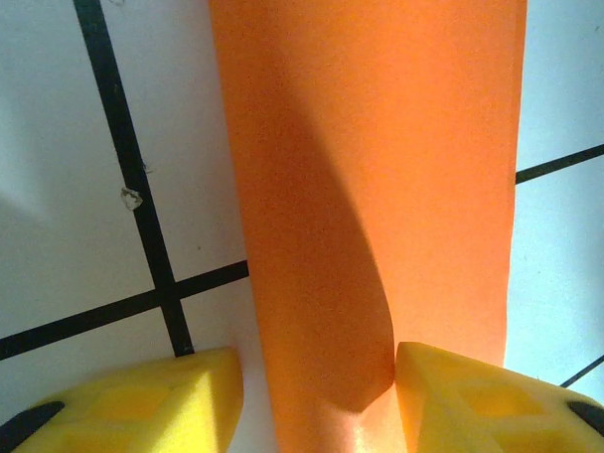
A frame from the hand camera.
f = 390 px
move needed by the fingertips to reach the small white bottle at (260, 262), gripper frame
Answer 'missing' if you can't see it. missing
Is an orange sheet visible? Yes.
